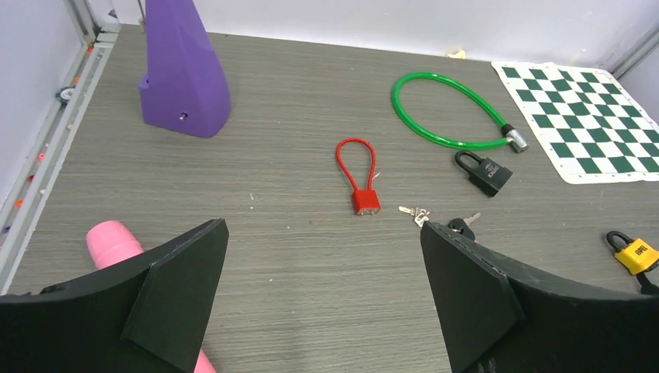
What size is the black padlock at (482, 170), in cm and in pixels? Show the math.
True size: about 8.9 cm
Opposite edges: (457, 152), (502, 185)
Size in pixels = sqrt((502 - 457)^2 + (185 - 152)^2) = 56 px
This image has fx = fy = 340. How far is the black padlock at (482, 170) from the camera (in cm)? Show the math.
Depth = focal length * true size / size in pixels = 340 * 8.9 / 56 = 54.0 cm
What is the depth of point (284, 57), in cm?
63.5
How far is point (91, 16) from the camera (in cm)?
60.4
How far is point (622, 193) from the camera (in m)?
0.589
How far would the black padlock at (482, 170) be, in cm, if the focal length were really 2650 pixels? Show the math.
Depth = focal length * true size / size in pixels = 2650 * 8.9 / 56 = 421.2 cm
